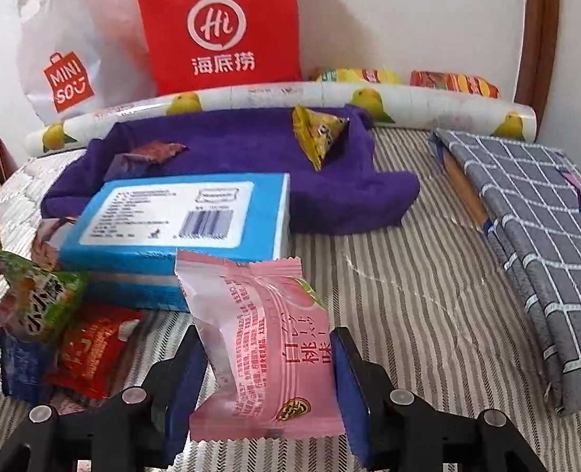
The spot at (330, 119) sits 0.345 m from the camera.
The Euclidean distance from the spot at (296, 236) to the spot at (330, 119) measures 0.157 m.
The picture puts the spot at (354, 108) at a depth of 0.386 m.
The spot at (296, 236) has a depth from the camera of 0.268 m.
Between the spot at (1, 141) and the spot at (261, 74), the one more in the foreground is the spot at (261, 74).
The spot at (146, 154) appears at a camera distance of 0.347 m.
